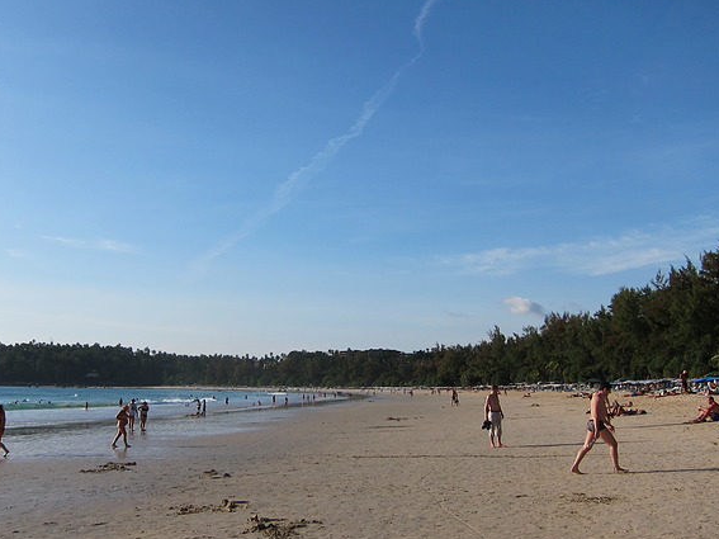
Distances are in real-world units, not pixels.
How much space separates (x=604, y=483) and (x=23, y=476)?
45.0 feet

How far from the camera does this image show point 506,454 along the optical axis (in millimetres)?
17513

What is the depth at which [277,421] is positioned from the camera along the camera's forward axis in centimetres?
4465

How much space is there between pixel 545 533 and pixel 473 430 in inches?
764

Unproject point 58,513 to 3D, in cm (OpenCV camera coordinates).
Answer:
(-527, 427, 1093)

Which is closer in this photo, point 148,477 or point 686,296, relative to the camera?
point 148,477

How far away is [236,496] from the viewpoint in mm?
12085

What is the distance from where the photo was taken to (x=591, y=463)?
14.8 metres

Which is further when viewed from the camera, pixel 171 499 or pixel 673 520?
pixel 171 499

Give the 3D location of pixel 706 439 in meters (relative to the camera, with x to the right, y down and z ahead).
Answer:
(9.73, 4.80, 18.77)

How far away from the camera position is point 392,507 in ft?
34.3

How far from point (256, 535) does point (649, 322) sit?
80.0 m

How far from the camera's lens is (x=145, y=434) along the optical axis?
30.5 meters

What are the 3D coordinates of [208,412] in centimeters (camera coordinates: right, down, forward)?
(-1490, 1414, 6262)

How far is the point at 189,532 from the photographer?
359 inches

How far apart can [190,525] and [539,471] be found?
7.84 metres

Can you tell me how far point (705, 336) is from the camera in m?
67.8

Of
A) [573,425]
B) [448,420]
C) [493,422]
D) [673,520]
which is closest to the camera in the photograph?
[673,520]

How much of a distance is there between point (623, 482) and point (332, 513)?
18.2 feet

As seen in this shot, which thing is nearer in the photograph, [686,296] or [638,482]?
[638,482]

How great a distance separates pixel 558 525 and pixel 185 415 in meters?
50.2

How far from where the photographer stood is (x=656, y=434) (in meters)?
21.2

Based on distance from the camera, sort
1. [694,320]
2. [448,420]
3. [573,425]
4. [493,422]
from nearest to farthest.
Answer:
[493,422] → [573,425] → [448,420] → [694,320]
